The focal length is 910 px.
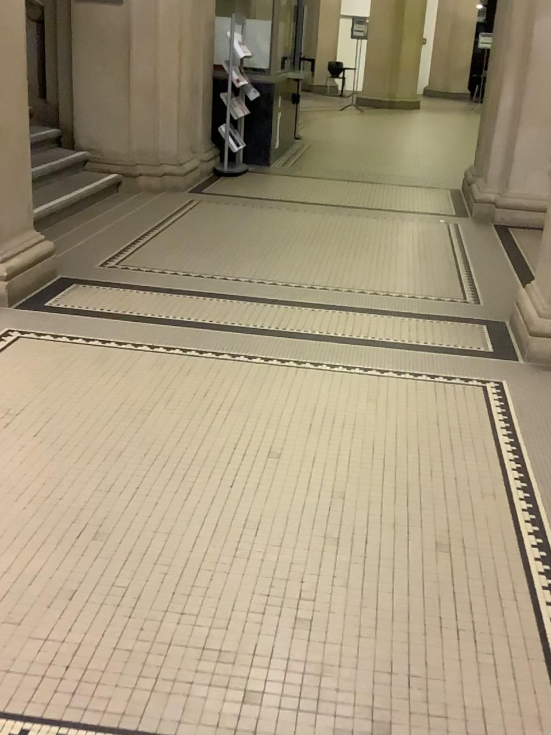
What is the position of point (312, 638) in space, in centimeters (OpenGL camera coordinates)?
(10, -71, -236)

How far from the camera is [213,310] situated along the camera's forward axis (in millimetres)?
4984

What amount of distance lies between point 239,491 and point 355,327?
1943 millimetres

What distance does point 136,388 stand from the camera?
3.90 metres

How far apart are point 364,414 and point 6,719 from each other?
209cm

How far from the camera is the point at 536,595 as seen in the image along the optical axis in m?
2.60

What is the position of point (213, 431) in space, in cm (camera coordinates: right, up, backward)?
(-24, -25, -354)

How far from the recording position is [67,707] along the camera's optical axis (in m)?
2.07

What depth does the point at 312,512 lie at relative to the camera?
3.00 meters

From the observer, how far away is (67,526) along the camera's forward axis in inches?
111

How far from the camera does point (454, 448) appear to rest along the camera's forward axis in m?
3.51

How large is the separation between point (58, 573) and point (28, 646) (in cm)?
33

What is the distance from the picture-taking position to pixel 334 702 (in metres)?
2.13

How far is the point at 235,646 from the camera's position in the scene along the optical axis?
2.31 m

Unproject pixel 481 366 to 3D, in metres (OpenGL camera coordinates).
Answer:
(1.00, 0.00, -4.43)
